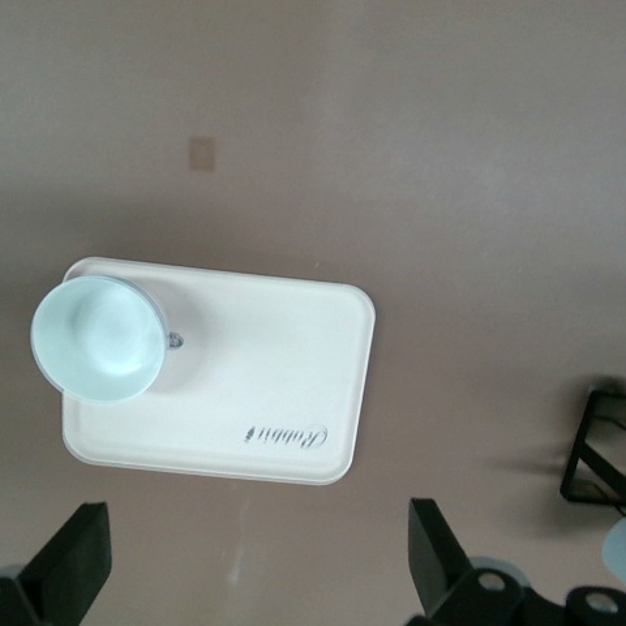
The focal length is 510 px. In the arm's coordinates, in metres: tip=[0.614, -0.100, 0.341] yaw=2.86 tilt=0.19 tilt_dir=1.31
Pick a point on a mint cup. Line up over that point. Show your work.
Mint cup: pixel (102, 338)
Where the gripper would land: (281, 286)
Error right in the image ≈ -0.177 m
Error up in the image ≈ -0.046 m
Image right, in the arm's axes = (cos(yaw), sin(yaw)) = (cos(2.86), sin(2.86)) = (-0.961, 0.278)
Image up, in the arm's axes = (-sin(yaw), cos(yaw)) = (-0.278, -0.961)
Move = error right × image right + error up × image up = -0.177 × (-0.961, 0.278) + (-0.046) × (-0.278, -0.961) = (0.183, -0.005) m
Target = tip + move = (0.614, -0.100) + (0.183, -0.005) = (0.797, -0.105) m
Distance to move = √(0.183² + (-0.005)²) = 0.183 m
Already lined up (within 0.02 m)? 0.183 ≥ 0.02, so no
